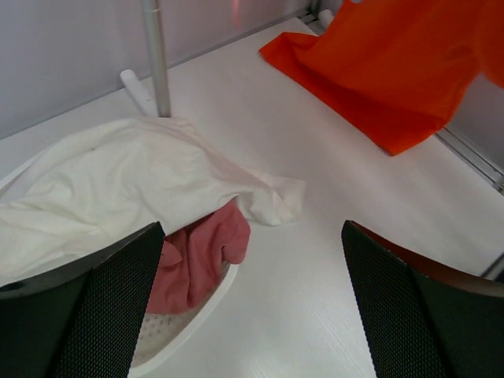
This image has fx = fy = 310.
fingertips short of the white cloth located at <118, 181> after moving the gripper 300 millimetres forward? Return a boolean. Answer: false
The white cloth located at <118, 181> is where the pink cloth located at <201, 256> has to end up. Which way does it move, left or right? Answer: left
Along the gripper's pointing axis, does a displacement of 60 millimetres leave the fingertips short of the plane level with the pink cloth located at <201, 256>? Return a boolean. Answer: true
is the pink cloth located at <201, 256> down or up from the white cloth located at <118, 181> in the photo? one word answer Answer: down
